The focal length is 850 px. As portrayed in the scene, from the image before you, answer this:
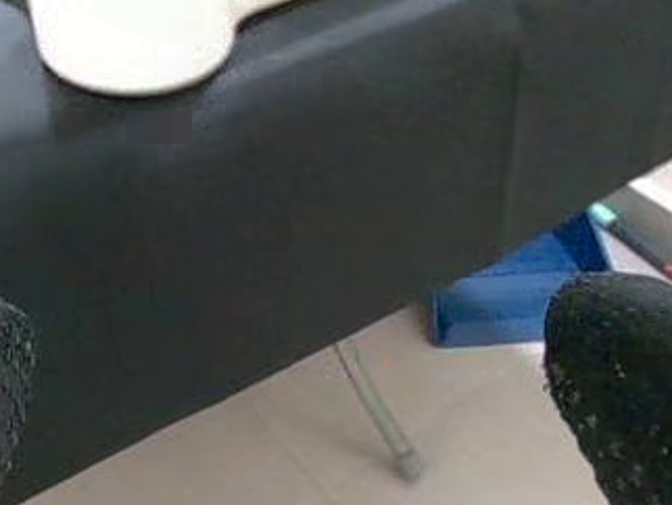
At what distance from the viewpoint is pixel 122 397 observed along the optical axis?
0.252 metres

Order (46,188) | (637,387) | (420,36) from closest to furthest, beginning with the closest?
(637,387), (46,188), (420,36)

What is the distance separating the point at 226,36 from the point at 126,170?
47mm

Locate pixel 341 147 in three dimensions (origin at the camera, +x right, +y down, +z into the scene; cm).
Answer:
(0.1, -3.2, 25.9)

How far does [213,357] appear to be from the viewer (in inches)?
10.58

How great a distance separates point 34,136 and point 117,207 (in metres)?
0.028

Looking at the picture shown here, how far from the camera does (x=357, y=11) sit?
10.16 inches

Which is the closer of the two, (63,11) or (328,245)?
(63,11)

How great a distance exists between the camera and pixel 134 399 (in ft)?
0.839

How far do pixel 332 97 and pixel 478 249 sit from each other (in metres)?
0.105

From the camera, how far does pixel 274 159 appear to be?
0.805ft

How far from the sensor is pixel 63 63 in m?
0.216

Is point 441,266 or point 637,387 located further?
point 441,266

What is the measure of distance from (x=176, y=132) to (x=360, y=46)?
0.212 feet

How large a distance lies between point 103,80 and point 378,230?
0.111 meters

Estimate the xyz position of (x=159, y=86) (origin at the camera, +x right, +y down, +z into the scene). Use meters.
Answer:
(-0.046, -0.043, 0.219)

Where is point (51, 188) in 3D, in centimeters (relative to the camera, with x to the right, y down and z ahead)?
(-7.2, -1.6, 20.9)

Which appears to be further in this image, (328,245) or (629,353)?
(328,245)

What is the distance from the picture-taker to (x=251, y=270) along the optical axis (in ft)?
0.853

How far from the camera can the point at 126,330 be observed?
0.789ft

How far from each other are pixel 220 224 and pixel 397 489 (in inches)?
29.51

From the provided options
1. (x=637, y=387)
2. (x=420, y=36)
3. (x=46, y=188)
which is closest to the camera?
(x=637, y=387)

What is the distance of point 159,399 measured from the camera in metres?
0.263
